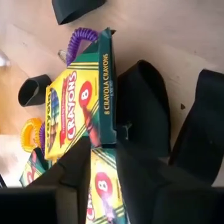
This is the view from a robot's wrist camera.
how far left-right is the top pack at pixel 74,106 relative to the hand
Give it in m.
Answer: 0.019 m to the left
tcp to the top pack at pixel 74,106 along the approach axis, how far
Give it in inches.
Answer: about 1.7 in
